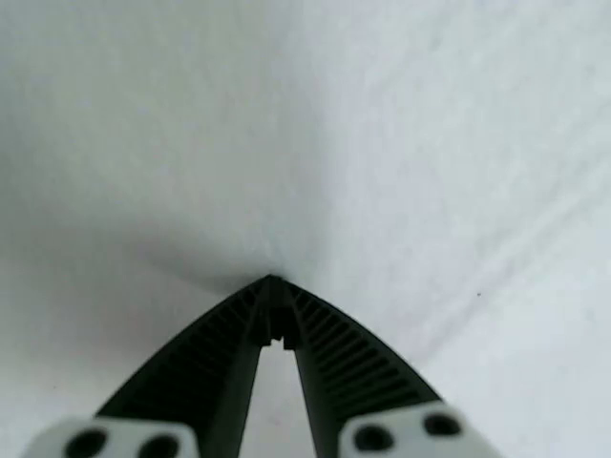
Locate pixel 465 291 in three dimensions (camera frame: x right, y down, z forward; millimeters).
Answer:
(60, 24, 154)

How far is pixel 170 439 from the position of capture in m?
0.072

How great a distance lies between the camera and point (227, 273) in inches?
5.68

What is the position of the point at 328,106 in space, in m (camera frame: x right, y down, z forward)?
(0.009, -0.033, 0.122)

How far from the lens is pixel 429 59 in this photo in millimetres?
119

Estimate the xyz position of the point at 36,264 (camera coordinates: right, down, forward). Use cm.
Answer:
(-8.3, 1.3, 14.0)

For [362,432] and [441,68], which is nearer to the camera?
[362,432]

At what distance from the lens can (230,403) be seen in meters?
0.090

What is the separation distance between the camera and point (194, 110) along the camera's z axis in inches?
4.74

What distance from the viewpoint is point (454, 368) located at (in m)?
0.170

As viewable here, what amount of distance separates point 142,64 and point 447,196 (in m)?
0.096

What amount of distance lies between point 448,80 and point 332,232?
0.056 metres

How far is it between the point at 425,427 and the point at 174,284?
9.5 cm

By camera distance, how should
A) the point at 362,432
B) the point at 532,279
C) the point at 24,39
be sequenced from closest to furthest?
the point at 362,432 < the point at 24,39 < the point at 532,279

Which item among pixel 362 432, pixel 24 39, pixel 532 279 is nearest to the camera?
pixel 362 432

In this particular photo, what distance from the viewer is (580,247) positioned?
0.489 ft

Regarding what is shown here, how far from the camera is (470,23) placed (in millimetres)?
116

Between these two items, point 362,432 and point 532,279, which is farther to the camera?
point 532,279

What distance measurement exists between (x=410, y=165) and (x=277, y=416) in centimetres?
11.0

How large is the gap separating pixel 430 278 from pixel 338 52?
3.19 inches

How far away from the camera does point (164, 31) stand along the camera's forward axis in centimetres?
11.2

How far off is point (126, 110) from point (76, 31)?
2.2cm
